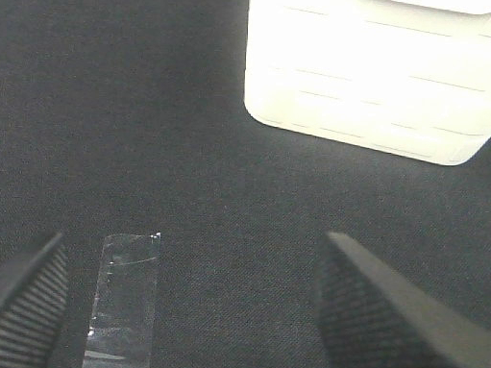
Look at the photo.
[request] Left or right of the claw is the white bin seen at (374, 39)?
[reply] Right.
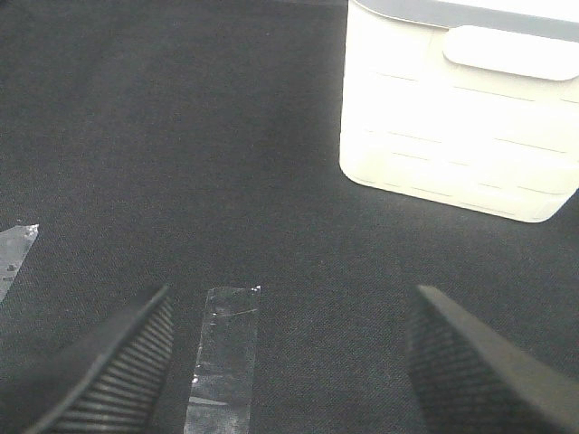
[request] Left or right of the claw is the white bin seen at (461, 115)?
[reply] Right.
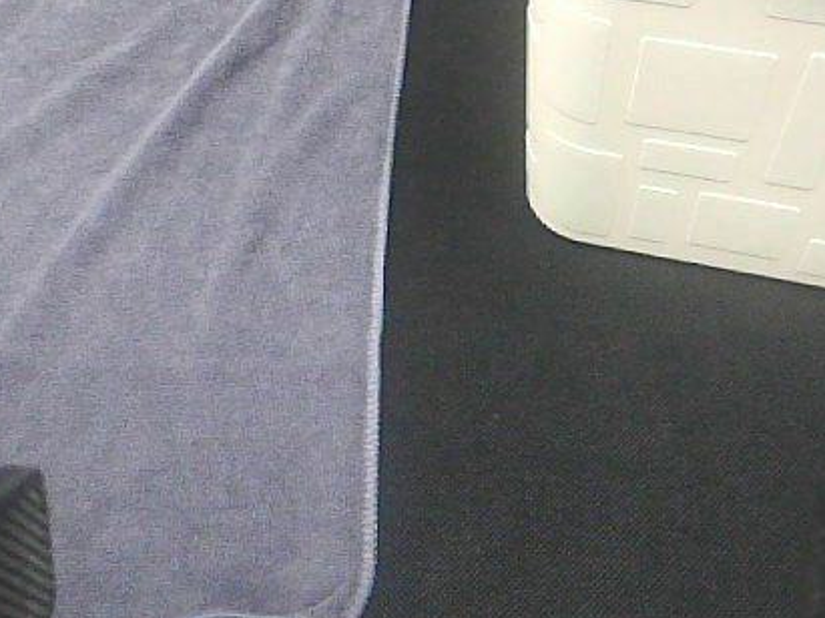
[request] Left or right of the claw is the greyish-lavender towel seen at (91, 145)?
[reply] Left.
